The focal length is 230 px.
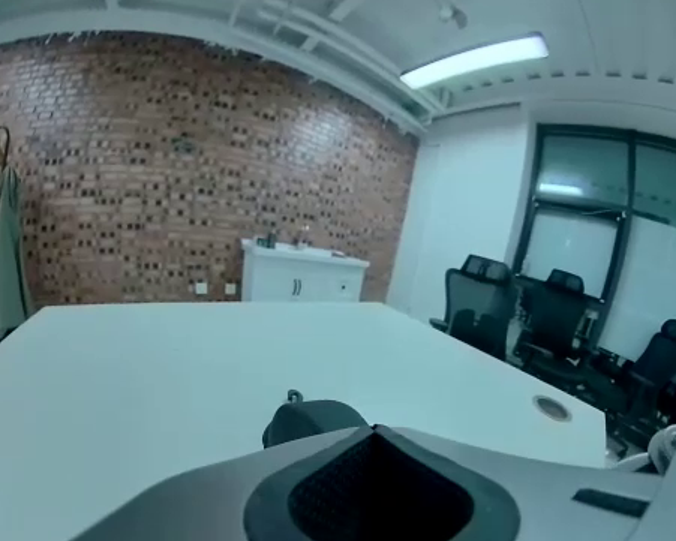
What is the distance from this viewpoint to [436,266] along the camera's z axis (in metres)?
2.257

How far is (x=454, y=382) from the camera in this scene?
0.266 meters

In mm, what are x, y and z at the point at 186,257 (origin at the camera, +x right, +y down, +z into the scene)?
(-1183, -140, 1674)

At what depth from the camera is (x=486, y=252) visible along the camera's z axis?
182.0cm

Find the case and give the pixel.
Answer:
[311, 417]

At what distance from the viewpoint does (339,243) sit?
2.354m

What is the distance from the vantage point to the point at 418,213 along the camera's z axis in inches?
99.49

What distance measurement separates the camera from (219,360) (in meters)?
0.257

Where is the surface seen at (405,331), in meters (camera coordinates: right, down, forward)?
(0.140, 0.127, 0.448)

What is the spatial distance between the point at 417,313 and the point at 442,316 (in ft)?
1.079

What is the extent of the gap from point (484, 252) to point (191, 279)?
8.233 ft

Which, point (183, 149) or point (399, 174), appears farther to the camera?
point (399, 174)

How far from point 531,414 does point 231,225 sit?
6.693 ft

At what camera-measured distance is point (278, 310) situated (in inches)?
18.16

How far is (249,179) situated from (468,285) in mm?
1823

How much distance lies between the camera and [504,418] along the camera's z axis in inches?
7.42

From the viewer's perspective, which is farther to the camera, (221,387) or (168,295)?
(168,295)

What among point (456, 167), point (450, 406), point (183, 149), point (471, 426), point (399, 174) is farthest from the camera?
point (399, 174)
